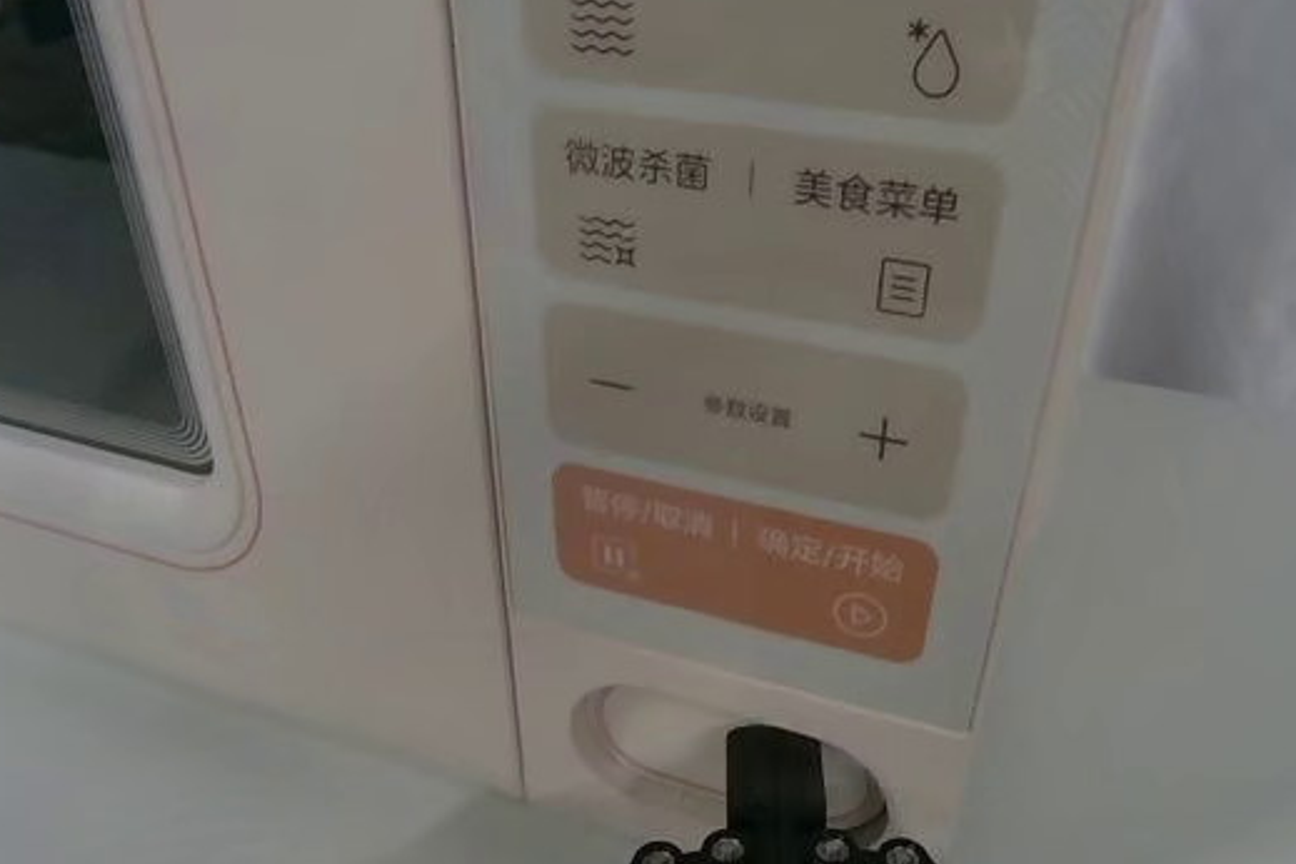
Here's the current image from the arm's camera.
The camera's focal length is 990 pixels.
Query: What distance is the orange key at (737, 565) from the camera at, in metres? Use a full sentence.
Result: Looking through the camera, the orange key at (737, 565) is about 0.148 metres away.
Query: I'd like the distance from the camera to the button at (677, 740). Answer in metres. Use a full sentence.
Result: From the viewpoint of this photo, the button at (677, 740) is 0.173 metres away.
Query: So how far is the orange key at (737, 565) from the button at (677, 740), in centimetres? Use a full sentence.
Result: The 3D distance between the orange key at (737, 565) and the button at (677, 740) comes to 4.4 centimetres.
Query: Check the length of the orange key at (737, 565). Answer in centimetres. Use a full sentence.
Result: Measured end to end, the orange key at (737, 565) is approximately 5.9 centimetres.
